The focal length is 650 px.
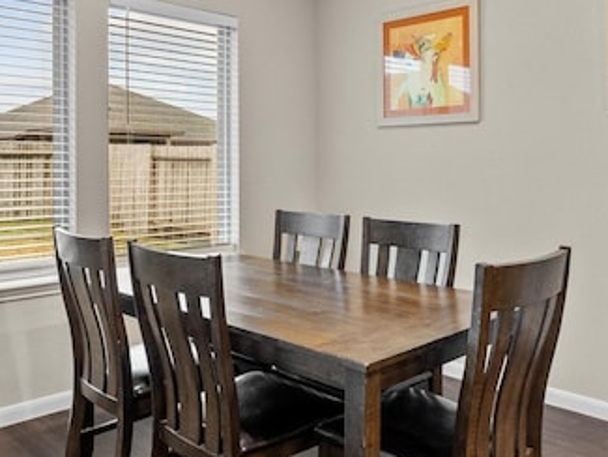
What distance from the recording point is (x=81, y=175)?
3159mm

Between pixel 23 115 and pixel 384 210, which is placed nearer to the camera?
pixel 23 115

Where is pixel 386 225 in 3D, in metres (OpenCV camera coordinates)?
(0.34, -0.02, 2.75)

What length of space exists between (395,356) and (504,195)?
2.06 metres

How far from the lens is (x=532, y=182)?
335 cm

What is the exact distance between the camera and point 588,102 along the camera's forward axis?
311 centimetres

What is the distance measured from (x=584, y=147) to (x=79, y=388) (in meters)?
2.49

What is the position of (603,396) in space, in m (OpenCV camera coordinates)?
(1.41, 0.78, 3.20)

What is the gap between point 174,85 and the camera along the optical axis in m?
3.64

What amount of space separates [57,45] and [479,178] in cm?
231

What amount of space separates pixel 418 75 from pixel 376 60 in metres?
0.34

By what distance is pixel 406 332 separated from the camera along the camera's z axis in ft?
6.01

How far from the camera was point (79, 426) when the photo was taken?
244 cm

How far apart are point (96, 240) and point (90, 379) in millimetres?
621

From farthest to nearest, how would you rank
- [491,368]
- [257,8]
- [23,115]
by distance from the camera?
1. [257,8]
2. [23,115]
3. [491,368]

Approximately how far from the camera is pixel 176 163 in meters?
3.69

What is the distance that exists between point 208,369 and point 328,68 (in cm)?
290

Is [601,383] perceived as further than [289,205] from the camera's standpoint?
No

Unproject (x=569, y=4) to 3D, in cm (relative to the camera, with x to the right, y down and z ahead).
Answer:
(128, -109, 312)

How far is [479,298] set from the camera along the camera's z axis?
1.51 m

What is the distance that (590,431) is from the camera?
3055mm

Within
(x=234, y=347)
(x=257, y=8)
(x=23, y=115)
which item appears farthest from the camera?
(x=257, y=8)
